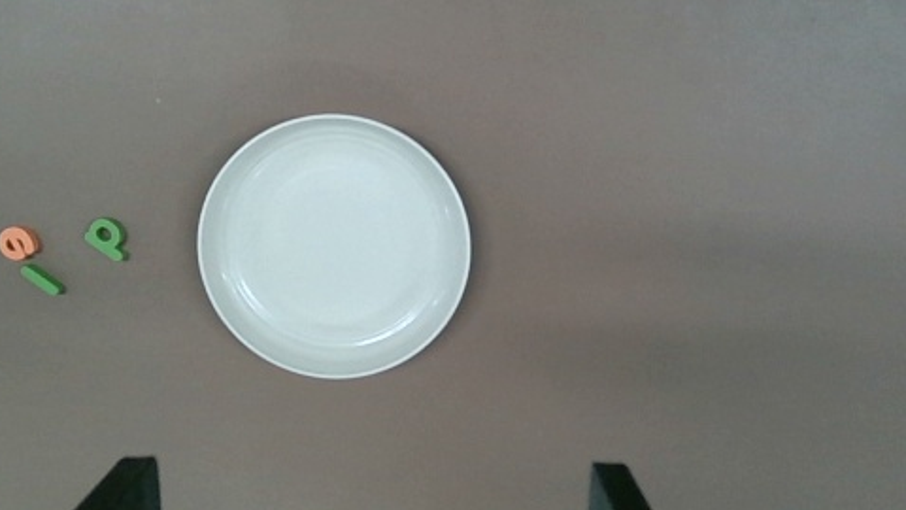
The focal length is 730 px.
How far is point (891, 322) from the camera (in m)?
0.567
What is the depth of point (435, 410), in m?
0.583
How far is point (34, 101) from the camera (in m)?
0.533
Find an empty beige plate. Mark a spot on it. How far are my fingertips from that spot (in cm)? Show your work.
Where the fingertips would meet: pixel (381, 478), depth ≈ 16.4 cm
Empty beige plate: pixel (335, 244), depth ≈ 55.1 cm
Ahead = object depth − fingertip depth = 55.1 − 16.4 = 38.7 cm
Right of the fingertips ≈ -6.0 cm
Down from the fingertips ≈ -3.6 cm
Straight-line distance = √(ahead² + right² + down²) = √(38.7² + (-6.0)² + (-3.6)²) = 39.3 cm
